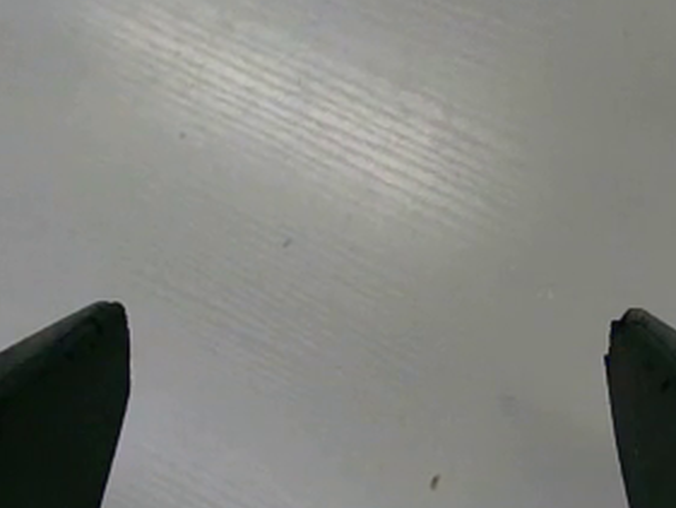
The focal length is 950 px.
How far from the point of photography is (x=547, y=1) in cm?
33.0

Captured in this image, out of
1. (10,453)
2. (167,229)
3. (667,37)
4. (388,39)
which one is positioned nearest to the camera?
(10,453)

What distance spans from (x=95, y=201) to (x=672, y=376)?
300 mm

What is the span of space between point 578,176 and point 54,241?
8.10 inches

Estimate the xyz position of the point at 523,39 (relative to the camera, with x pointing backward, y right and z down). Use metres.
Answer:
(-0.332, 0.067, -0.077)

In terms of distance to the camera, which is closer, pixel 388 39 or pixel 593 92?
pixel 593 92

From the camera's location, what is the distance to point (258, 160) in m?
0.359

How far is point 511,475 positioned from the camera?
0.330 m

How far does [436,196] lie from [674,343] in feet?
0.716

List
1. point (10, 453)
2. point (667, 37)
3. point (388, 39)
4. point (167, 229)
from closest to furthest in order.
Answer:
point (10, 453), point (667, 37), point (388, 39), point (167, 229)

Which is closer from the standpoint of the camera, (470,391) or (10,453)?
(10,453)

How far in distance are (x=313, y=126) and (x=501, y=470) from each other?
14.2 centimetres

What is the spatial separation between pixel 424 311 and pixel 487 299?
23mm

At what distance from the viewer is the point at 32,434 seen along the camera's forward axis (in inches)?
4.57

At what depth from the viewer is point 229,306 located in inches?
14.22

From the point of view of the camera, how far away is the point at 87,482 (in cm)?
13.6

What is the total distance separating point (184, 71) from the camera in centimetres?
36.9

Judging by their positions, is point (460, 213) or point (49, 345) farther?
point (460, 213)

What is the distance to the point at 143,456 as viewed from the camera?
1.214 feet

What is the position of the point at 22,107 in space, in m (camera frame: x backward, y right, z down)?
(-0.388, -0.127, -0.060)

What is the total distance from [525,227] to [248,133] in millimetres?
110

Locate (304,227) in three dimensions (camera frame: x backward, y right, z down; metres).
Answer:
(-0.353, -0.012, -0.010)

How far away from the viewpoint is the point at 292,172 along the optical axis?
35.5cm
